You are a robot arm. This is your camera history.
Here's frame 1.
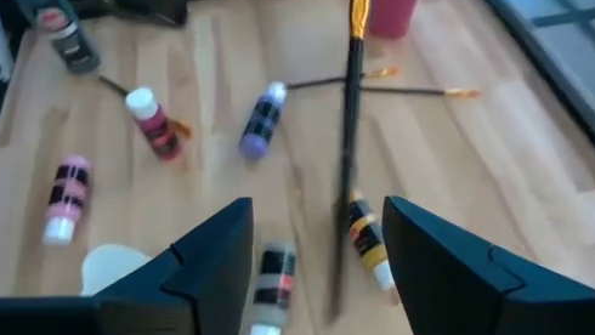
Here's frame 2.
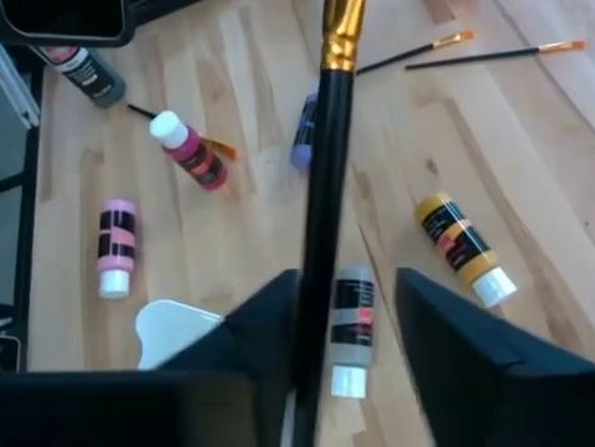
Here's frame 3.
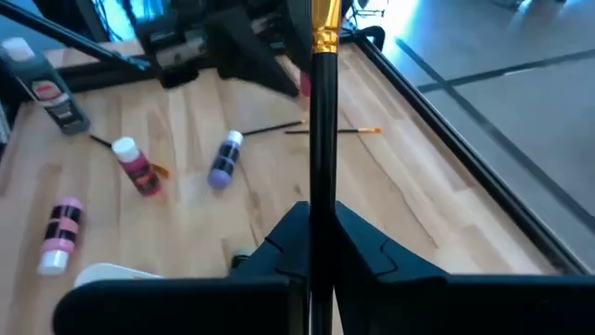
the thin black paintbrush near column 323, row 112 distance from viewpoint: 9.0 centimetres
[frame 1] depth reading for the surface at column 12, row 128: 51.4 centimetres
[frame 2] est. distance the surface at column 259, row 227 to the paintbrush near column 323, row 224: 32.3 centimetres
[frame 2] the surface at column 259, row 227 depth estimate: 40.4 centimetres
